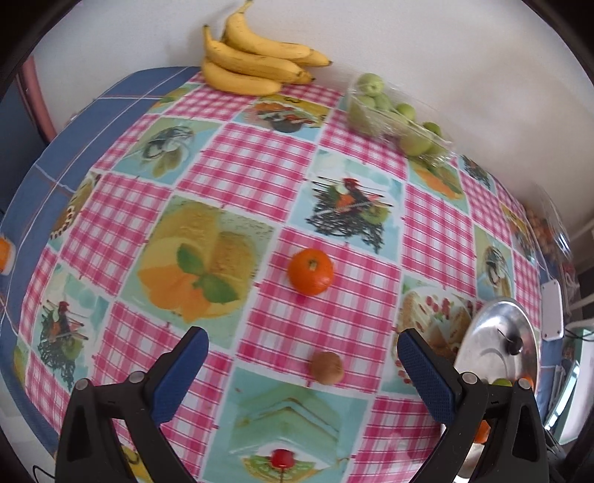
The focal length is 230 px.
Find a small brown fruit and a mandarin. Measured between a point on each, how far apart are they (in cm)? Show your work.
Small brown fruit: at (327, 367), depth ≈ 15.1 cm
Mandarin: at (311, 272), depth ≈ 16.8 cm
Gap in the image plane ≈ 6.9 cm
Depth gap = 16.8 - 15.1 = 1.7 cm
Straight-line distance = sqrt(gap in the image plane^2 + depth gap^2) = sqrt(6.9^2 + 1.7^2) = 7.1 cm
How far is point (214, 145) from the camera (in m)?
0.23
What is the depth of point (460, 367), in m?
0.18
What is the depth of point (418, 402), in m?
0.17
